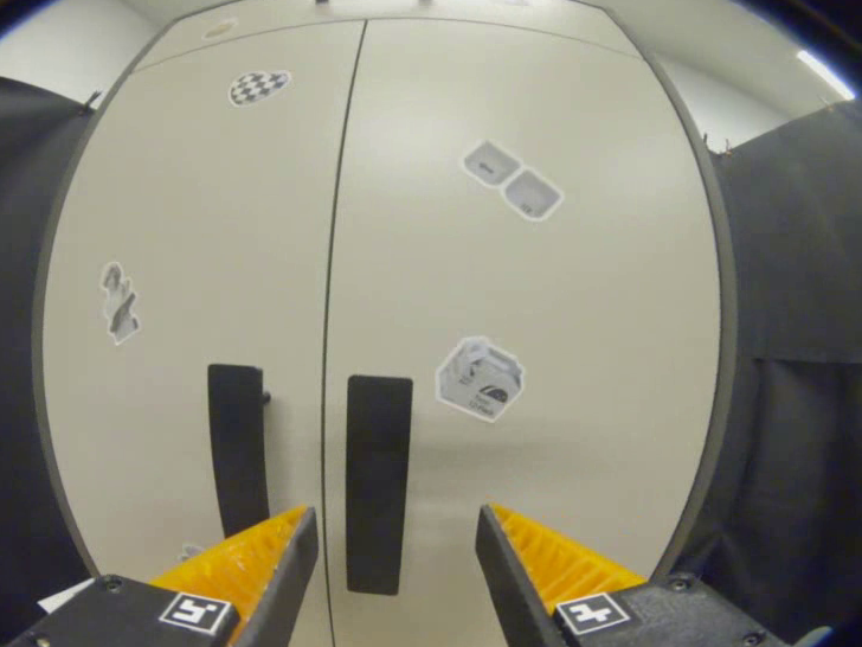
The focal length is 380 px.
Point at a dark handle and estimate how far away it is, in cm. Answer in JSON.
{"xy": [377, 449], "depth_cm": 18.4}
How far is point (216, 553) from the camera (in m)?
0.102
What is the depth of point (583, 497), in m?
0.200
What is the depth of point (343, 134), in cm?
19.8
